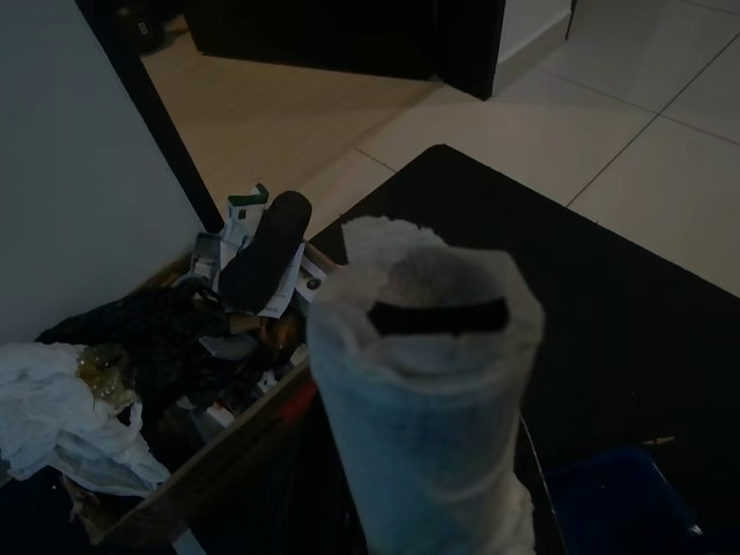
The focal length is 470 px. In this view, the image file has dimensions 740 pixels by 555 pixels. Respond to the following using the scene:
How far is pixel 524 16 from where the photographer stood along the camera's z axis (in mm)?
1156

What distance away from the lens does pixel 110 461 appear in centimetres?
55.0

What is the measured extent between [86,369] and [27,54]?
34.2cm

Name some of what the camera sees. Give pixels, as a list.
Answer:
- pale wrapped pole [429, 392]

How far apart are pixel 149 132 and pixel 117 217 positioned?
0.404 feet

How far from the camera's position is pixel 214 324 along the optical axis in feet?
2.146

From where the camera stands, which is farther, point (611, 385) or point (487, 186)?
point (487, 186)

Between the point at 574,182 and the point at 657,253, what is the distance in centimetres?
24.1

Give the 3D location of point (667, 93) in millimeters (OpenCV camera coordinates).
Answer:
(767, -459, 1204)

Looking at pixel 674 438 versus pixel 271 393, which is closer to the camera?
pixel 271 393

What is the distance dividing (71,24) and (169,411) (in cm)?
46.3

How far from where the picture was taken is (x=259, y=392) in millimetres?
669

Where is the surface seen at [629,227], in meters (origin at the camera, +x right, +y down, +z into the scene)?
(0.527, -0.091, 0.952)

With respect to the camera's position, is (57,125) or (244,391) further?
(244,391)

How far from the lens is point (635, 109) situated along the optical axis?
3.853ft

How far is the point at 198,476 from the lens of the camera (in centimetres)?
57.0

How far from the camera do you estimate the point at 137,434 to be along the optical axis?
21.98 inches

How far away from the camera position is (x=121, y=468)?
55.5 cm
